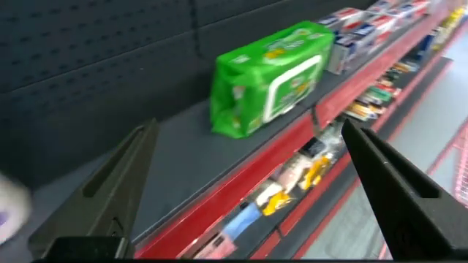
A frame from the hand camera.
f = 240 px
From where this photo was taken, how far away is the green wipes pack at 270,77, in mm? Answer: 283 mm
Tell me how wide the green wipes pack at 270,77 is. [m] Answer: 0.107 m
